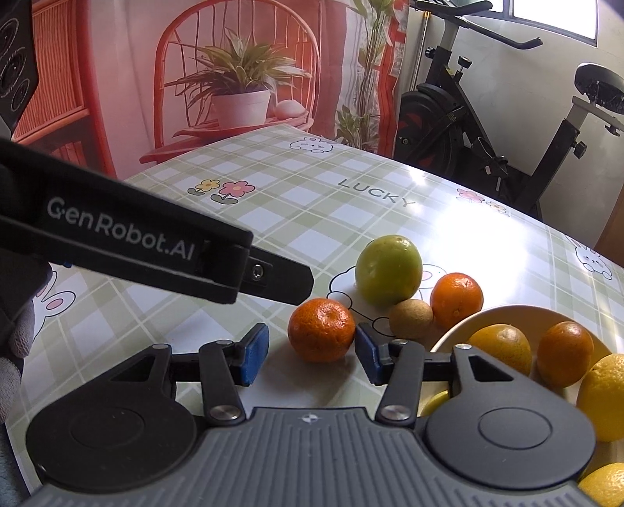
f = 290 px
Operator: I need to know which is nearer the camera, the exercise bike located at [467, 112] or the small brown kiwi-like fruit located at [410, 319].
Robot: The small brown kiwi-like fruit sits closer.
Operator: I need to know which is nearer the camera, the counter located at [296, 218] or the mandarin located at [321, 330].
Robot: The mandarin sits closer.
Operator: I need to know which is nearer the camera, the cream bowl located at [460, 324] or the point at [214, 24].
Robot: The cream bowl located at [460, 324] sits closer.
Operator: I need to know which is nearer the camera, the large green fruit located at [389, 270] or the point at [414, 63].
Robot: The large green fruit located at [389, 270] sits closer.
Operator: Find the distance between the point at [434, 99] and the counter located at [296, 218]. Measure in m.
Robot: Close to 1.00 m.
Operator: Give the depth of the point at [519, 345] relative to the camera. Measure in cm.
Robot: 12 cm.
